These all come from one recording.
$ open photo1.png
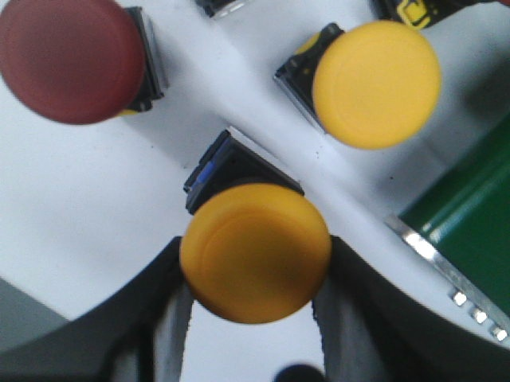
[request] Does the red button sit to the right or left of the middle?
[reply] left
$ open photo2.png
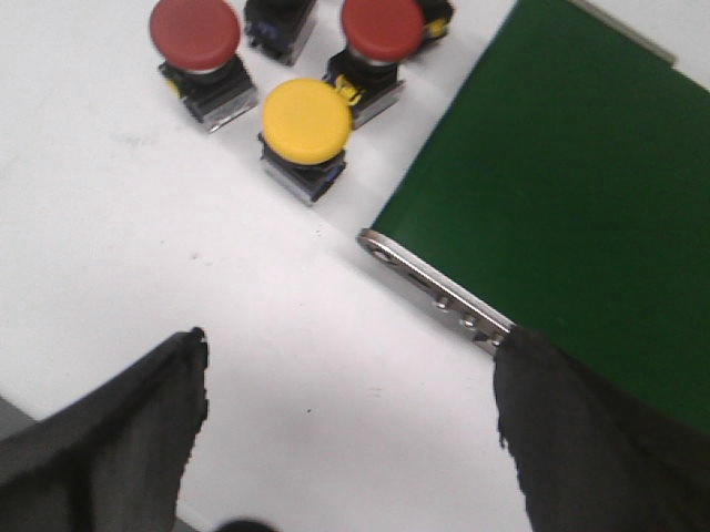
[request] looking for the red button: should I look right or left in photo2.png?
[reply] left
